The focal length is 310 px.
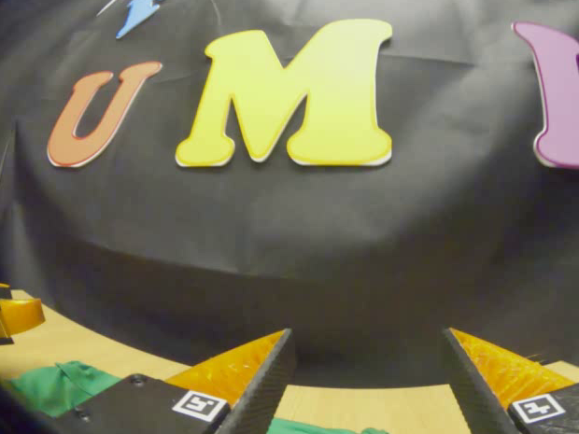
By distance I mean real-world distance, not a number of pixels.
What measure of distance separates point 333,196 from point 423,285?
171 millimetres

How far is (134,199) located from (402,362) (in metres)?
0.487

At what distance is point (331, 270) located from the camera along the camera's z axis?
360 mm

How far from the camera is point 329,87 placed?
0.409 m

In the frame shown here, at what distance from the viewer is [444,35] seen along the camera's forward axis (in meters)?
0.371

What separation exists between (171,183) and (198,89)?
0.656 feet

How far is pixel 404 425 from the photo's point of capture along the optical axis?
0.242 meters

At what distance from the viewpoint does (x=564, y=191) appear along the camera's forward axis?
0.915 ft

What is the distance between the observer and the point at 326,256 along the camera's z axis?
1.193 ft

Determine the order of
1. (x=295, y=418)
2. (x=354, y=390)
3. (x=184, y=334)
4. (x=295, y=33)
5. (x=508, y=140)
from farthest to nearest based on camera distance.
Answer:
(x=295, y=33)
(x=184, y=334)
(x=354, y=390)
(x=508, y=140)
(x=295, y=418)

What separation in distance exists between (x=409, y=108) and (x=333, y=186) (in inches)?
6.60

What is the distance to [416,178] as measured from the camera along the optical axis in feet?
1.142

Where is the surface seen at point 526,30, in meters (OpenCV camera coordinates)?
(0.376, -0.377, 0.290)

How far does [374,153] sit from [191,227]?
0.281 metres

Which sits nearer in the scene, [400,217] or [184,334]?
[400,217]

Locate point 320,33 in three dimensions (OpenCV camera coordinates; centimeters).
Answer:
(3.1, -36.9, 43.6)

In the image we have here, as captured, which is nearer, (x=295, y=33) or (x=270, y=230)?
(x=270, y=230)

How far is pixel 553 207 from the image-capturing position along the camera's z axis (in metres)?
0.285

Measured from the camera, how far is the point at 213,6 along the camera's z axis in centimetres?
53.6

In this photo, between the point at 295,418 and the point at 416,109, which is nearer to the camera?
the point at 295,418

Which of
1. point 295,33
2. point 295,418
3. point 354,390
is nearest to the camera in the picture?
point 295,418

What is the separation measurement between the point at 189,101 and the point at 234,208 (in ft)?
0.824

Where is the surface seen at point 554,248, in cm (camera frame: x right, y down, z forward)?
(35.0, 5.6, 28.2)
